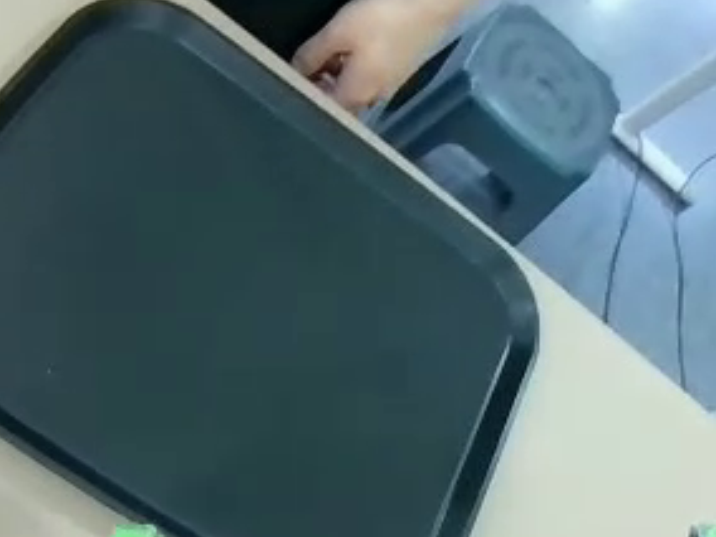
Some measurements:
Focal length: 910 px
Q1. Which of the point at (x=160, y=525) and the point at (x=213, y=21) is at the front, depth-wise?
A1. The point at (x=160, y=525).

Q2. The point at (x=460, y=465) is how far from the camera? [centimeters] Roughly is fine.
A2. Roughly 52 cm.

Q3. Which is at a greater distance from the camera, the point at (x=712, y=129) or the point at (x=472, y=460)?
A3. The point at (x=712, y=129).

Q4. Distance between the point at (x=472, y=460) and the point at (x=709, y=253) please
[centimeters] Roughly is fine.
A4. Roughly 165 cm.

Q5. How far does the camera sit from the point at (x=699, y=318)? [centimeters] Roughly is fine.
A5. Roughly 188 cm.

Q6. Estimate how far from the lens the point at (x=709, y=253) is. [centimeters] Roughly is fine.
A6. Roughly 198 cm.

